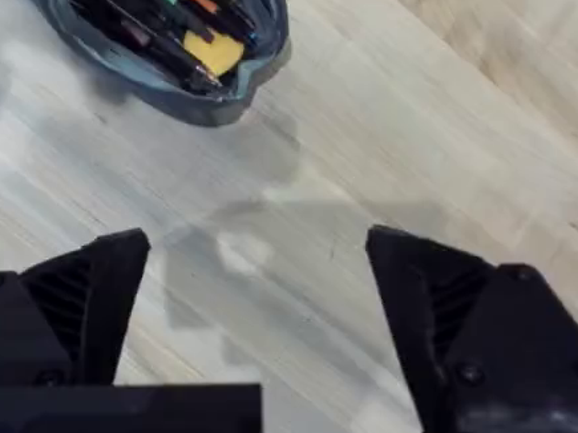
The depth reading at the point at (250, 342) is thirty-eight centimetres.
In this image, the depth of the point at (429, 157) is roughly thirty-eight centimetres.
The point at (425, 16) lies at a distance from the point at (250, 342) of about twenty-eight centimetres.
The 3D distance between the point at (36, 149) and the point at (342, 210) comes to twenty-four centimetres.
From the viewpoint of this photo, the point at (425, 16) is thirty-eight centimetres away.
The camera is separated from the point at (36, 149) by thirty-five centimetres.
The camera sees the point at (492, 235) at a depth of thirty-nine centimetres.
